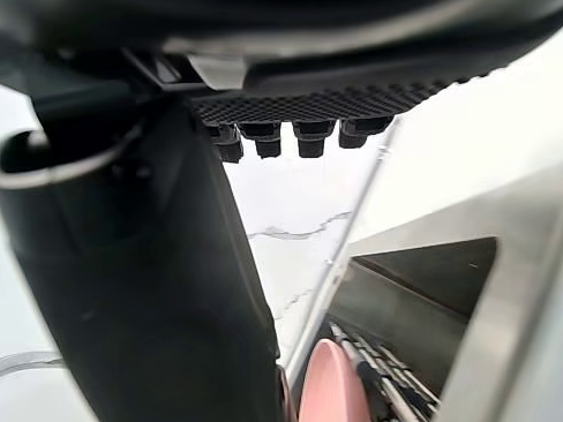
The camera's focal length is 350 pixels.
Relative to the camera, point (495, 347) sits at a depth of 9cm.
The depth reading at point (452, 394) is 10cm.
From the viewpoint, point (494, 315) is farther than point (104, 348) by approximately 5cm.
